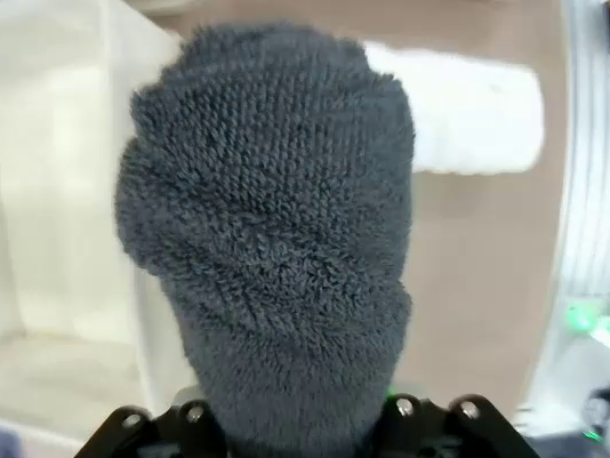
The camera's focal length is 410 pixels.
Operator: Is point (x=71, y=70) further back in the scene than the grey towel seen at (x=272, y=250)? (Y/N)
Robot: Y
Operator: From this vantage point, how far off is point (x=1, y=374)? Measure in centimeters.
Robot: Close to 27.6 centimeters.
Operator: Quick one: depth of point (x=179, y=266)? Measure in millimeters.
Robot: The camera is 84 millimeters from point (x=179, y=266).
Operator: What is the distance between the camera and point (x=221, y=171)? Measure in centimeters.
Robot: Point (x=221, y=171) sits about 7.9 centimeters away.
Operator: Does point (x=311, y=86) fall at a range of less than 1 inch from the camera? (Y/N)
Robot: N
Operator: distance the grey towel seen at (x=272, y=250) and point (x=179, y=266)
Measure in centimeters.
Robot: Best guess: 2.0 centimeters.
